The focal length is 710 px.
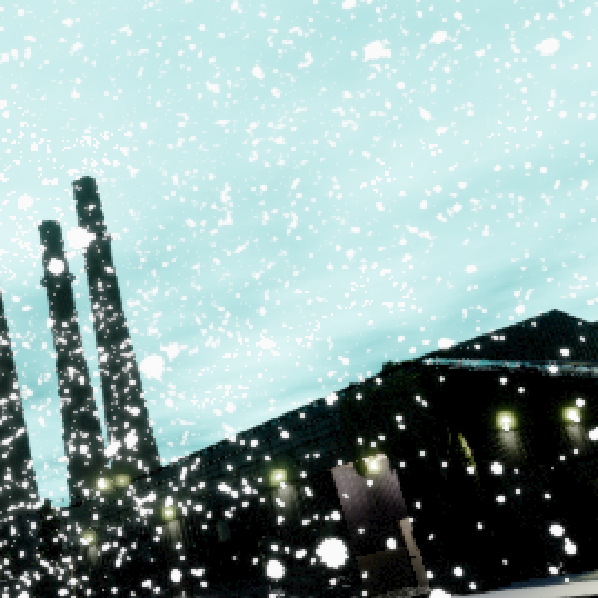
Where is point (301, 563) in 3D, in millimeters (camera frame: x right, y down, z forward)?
(-197, 11182, 30037)

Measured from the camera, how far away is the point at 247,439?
3276cm

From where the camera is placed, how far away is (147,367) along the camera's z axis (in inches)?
202

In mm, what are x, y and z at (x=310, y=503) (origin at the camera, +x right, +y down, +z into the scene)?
(157, 8570, 29877)

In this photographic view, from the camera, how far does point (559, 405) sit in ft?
107

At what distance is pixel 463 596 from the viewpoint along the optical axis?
79.0 ft

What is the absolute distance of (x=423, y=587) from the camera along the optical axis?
27.3 metres

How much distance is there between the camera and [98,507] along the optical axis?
4240 centimetres

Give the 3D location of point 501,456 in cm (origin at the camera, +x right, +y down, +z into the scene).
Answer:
(710, 597, 2827)

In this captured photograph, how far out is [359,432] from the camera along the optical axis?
28.3 metres

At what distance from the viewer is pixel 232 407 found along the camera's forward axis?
658cm

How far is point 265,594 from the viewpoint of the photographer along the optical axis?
1237 inches
